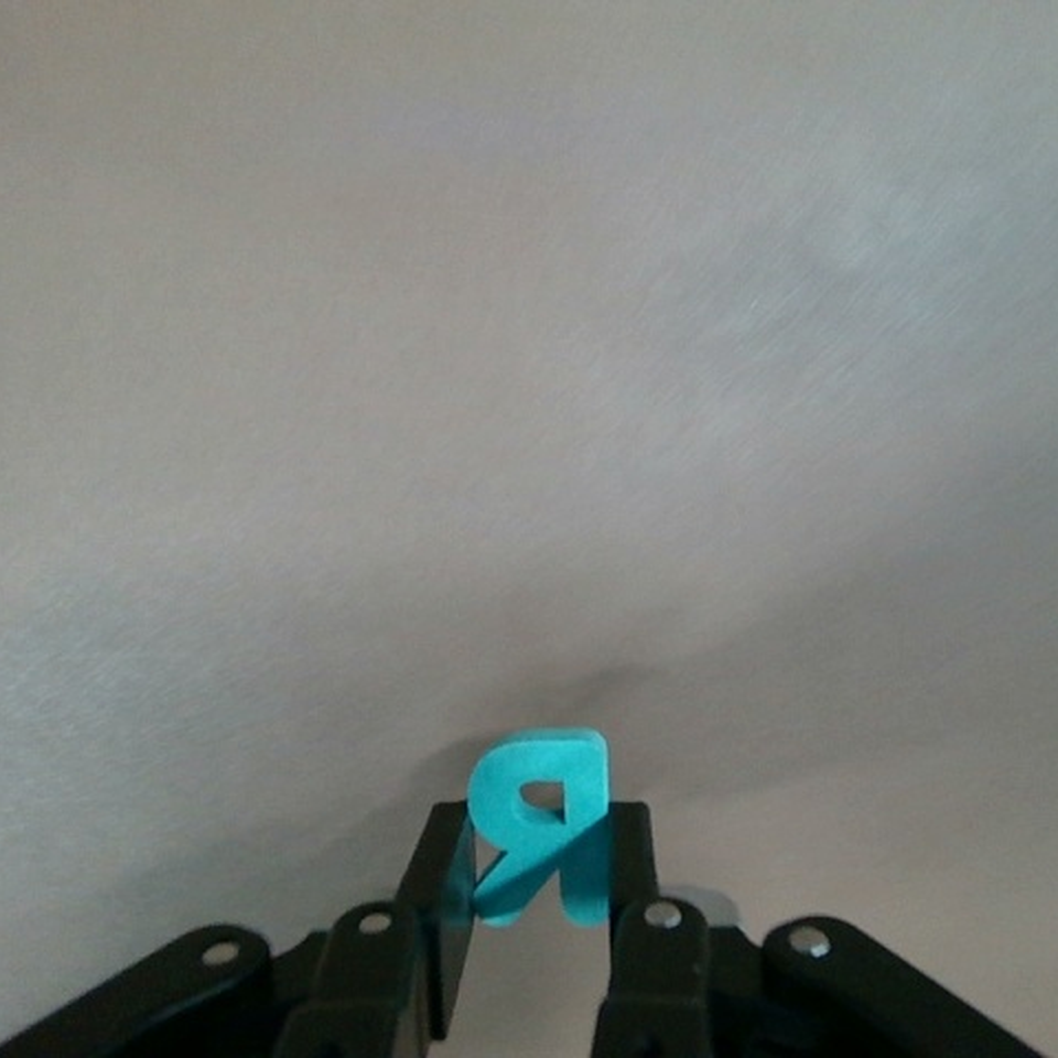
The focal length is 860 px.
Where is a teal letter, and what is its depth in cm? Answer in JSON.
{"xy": [543, 843], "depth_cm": 14.8}
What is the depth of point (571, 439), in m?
0.182
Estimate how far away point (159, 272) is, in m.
0.176
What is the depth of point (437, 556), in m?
0.182
